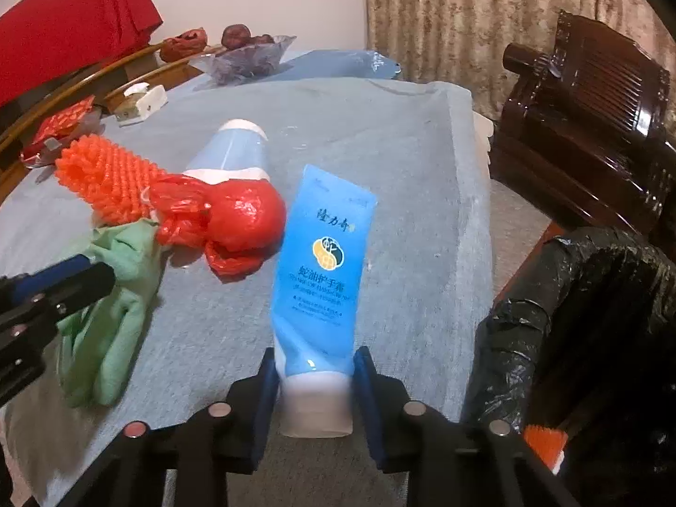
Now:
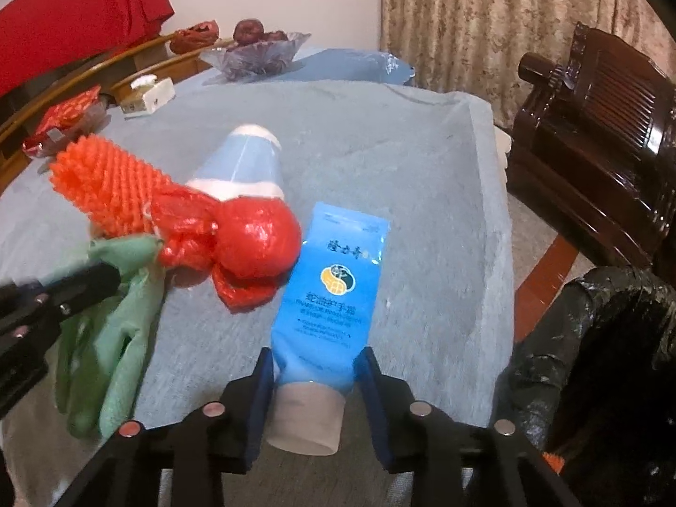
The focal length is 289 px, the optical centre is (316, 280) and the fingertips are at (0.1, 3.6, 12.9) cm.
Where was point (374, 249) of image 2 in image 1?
[361, 223]
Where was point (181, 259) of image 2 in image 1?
[176, 237]
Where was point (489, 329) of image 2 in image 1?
[464, 281]
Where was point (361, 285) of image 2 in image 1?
[350, 259]
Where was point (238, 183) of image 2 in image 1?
[227, 170]
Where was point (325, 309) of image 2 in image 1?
[317, 285]
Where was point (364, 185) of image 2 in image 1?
[346, 169]
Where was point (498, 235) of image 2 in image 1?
[472, 201]
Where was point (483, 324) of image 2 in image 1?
[458, 276]
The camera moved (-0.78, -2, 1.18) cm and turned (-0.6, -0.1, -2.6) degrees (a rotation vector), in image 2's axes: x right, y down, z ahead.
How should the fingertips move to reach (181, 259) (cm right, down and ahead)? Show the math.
Same point in image 1: (176, 237)
Lens distortion: too large to triangulate
Estimated depth ≈ 14.7 cm
Right of the camera ≈ -7.4 cm
Down from the camera ≈ -1.2 cm
From the fingertips = (right, down, depth) - fingertips = (-7.4, -1.2, 14.7) - (0.1, 3.6, 12.9) = (-7.5, -4.8, 1.8) cm
If I closed now, would that point be between the fingertips? no
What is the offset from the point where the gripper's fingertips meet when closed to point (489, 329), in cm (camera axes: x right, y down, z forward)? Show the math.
Same point in image 1: (464, 281)
Lens distortion: too large to triangulate
Estimated depth ≈ 11.6 cm
Right of the camera ≈ 8.1 cm
Down from the camera ≈ 2.3 cm
From the fingertips = (right, down, depth) - fingertips = (8.1, 2.3, 11.6) - (0.1, 3.6, 12.9) = (8.0, -1.3, -1.3) cm
If I closed now, would that point be between the fingertips? no
